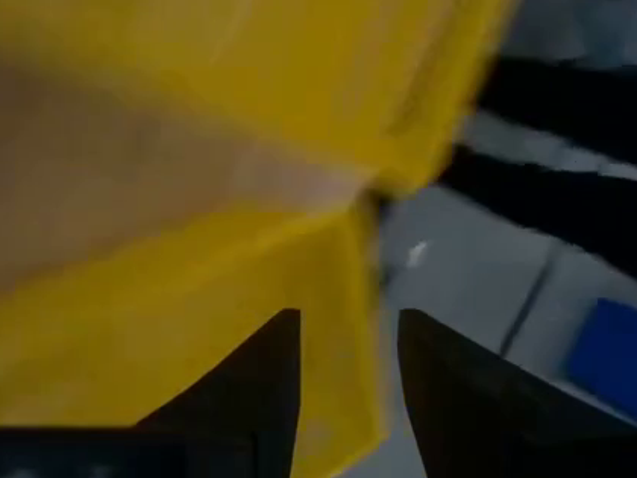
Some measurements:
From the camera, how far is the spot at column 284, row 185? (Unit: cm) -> It's roughly 20 centimeters from the lens.
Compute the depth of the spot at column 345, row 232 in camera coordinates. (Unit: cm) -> The spot at column 345, row 232 sits about 20 centimeters away.
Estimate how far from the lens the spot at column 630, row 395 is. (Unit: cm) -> Its depth is about 160 centimeters.
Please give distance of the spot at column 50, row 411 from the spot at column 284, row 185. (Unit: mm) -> About 124 millimeters apart.
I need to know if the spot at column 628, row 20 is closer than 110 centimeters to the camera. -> no
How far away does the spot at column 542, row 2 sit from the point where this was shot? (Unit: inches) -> I'd estimate 59 inches.
